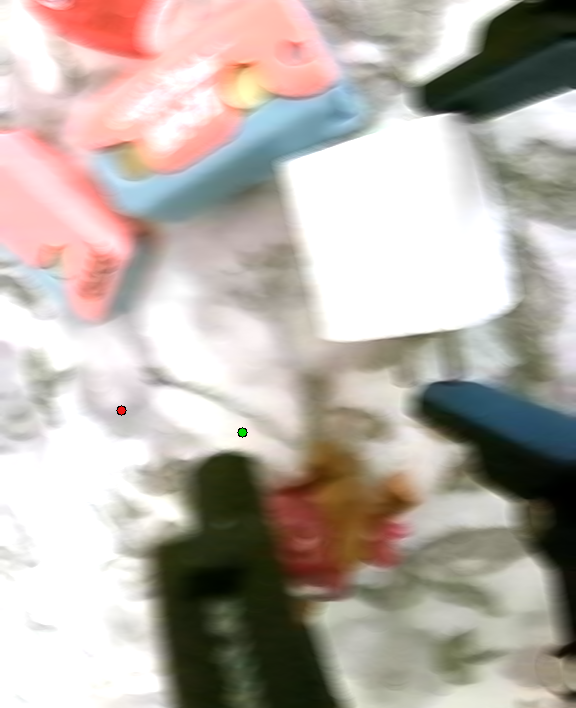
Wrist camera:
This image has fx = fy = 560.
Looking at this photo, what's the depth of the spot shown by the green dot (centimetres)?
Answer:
approximately 17.7 cm
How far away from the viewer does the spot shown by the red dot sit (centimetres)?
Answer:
approximately 19.6 cm
